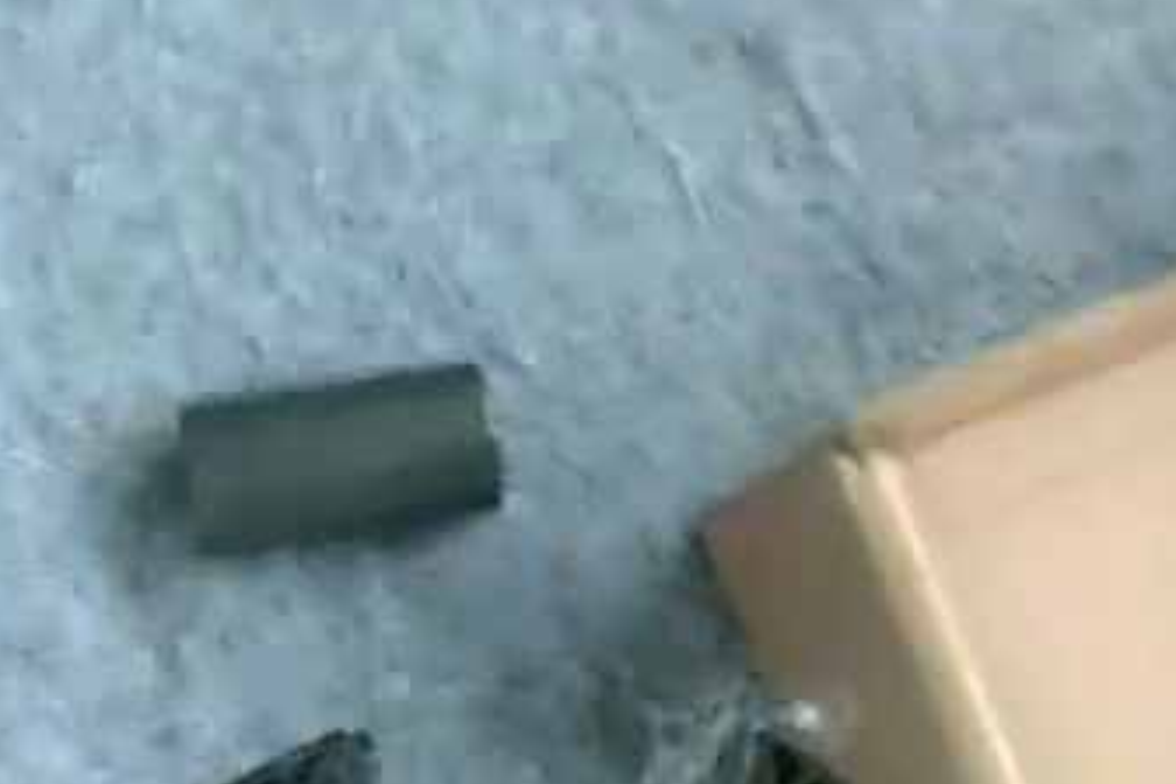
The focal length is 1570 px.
**Question:** The loose black sleeve: how wide? Use m.
**Answer:** 0.018 m.

**Question:** distance camera the loose black sleeve
Use m.
**Answer:** 0.169 m.

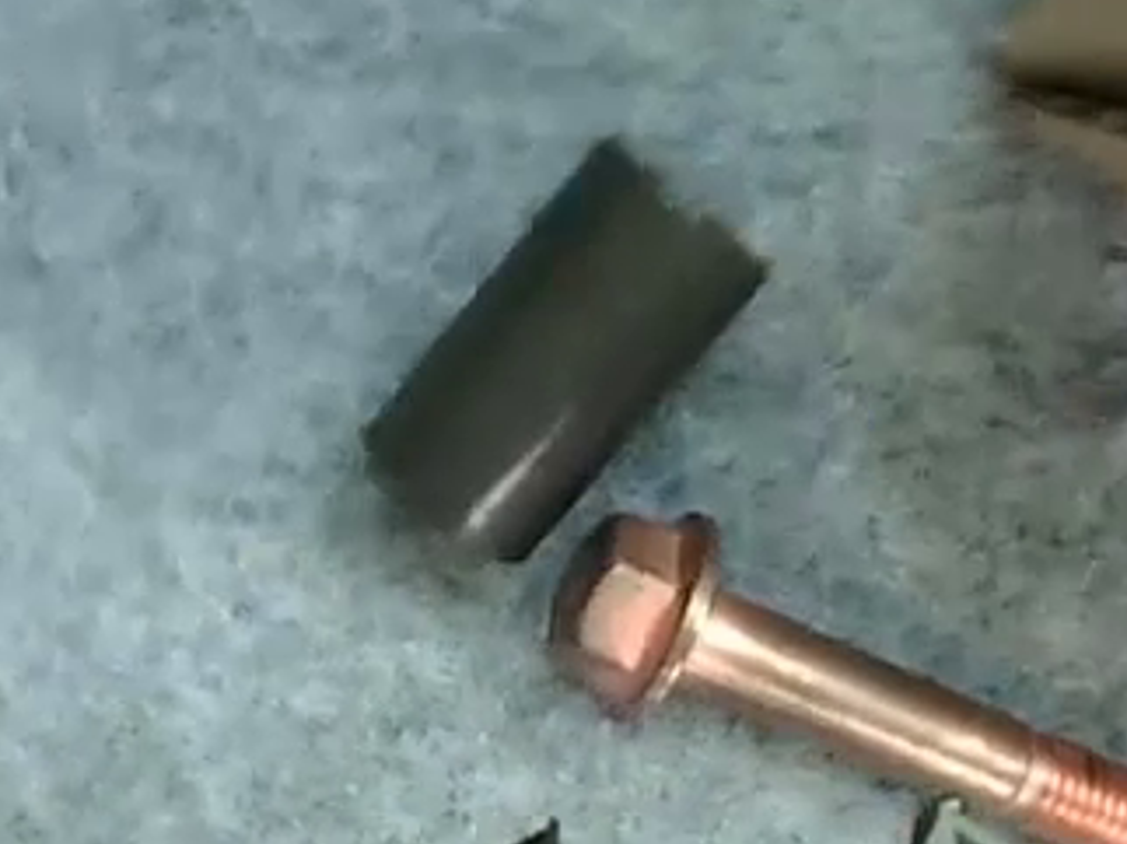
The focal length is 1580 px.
**Question:** The black sleeve: how wide? Use m.
**Answer:** 0.016 m.

**Question:** distance camera the copper bolt
Use m.
**Answer:** 0.147 m.

